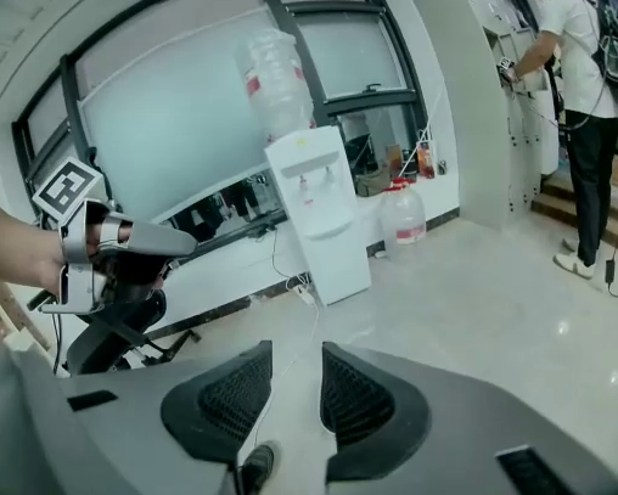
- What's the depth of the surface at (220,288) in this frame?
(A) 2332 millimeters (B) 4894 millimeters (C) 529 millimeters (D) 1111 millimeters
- D
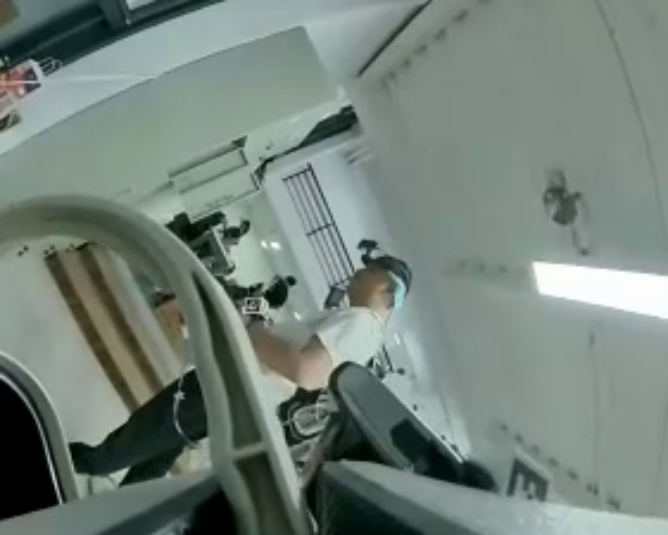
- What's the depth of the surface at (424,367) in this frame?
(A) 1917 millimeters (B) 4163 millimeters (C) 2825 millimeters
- B
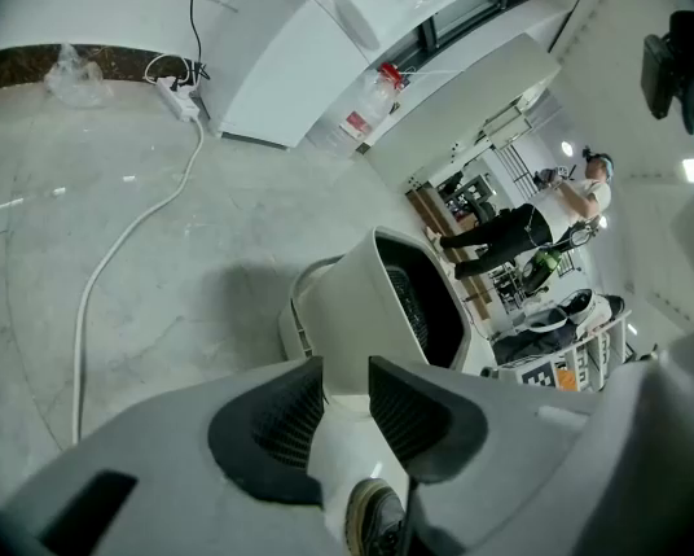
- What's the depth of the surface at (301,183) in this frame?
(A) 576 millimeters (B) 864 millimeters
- A
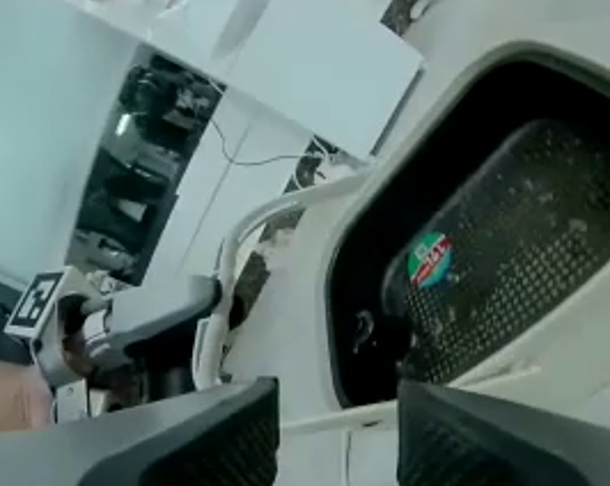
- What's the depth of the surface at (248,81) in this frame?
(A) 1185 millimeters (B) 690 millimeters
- B
